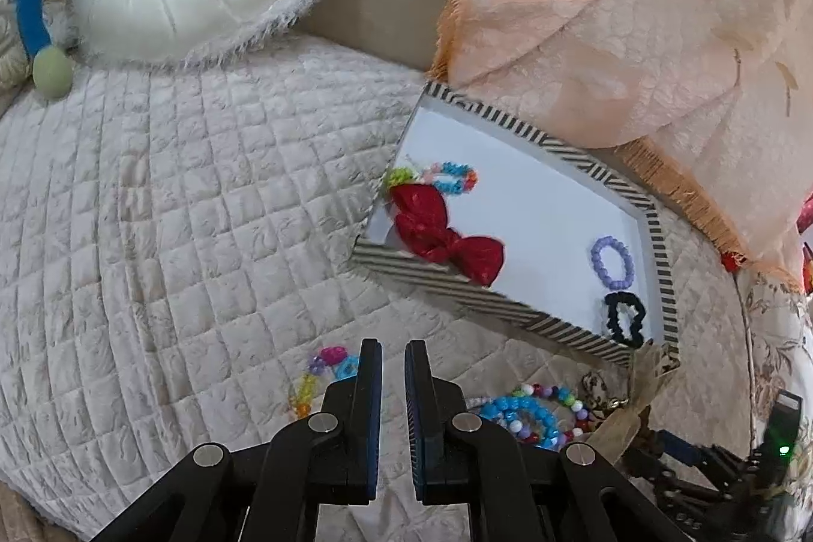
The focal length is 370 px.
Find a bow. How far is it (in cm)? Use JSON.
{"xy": [423, 227], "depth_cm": 27.0}
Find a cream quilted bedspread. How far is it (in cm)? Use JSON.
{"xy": [132, 271], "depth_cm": 22.1}
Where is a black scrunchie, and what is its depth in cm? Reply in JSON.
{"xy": [620, 298], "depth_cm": 32.1}
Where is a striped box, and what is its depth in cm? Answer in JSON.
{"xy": [396, 263], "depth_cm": 25.7}
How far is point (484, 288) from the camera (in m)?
0.252
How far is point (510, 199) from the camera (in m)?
0.353
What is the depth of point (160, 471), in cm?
17.0
